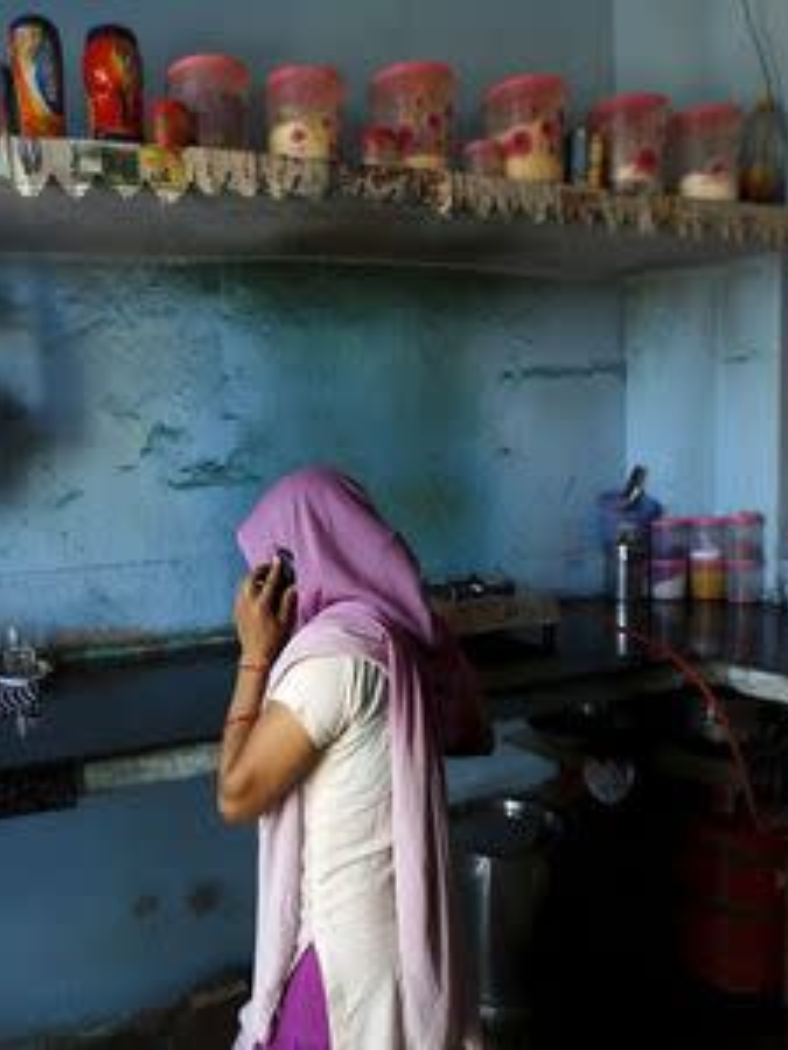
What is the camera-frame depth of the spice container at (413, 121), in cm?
161.9
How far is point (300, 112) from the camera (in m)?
1.476
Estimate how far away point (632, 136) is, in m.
1.727
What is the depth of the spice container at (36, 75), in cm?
131.3
